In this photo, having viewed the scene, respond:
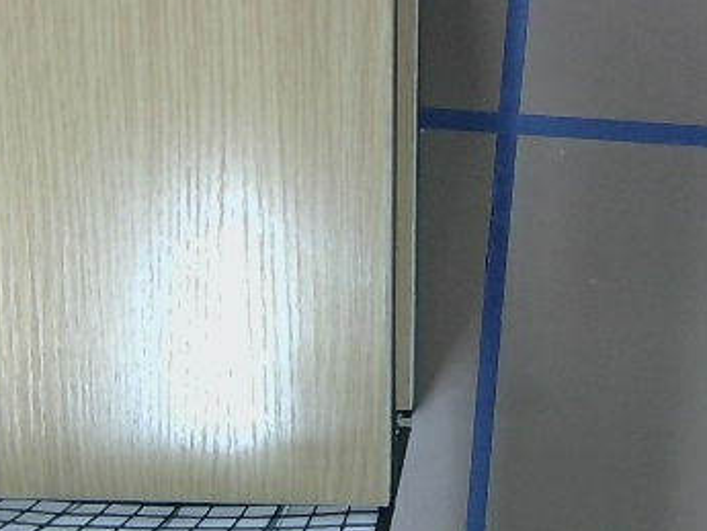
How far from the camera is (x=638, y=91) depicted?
457 millimetres

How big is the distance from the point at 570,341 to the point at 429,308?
0.073m

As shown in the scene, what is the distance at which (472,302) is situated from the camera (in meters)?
0.466

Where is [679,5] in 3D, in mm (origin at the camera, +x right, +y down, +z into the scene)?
(156, -125, 453)

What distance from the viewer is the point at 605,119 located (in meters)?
0.459

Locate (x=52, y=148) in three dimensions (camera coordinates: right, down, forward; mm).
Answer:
(-126, -49, 420)

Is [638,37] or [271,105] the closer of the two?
[271,105]

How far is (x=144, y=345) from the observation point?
419 mm

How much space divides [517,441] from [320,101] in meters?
0.193

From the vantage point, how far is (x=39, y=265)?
423mm

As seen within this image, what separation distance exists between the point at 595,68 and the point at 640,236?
8.4 cm

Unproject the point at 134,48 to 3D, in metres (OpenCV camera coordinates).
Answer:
(-0.090, -0.090, 0.413)

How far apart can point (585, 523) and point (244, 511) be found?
0.172 meters

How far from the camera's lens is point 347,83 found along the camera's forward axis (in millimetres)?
411

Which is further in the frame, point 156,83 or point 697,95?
point 697,95

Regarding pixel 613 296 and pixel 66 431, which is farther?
pixel 613 296

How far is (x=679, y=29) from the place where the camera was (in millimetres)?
454

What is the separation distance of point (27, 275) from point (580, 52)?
0.898 ft

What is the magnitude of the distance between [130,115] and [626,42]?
0.232 meters

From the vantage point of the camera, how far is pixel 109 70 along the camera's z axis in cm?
41.5

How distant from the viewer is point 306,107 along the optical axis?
411mm
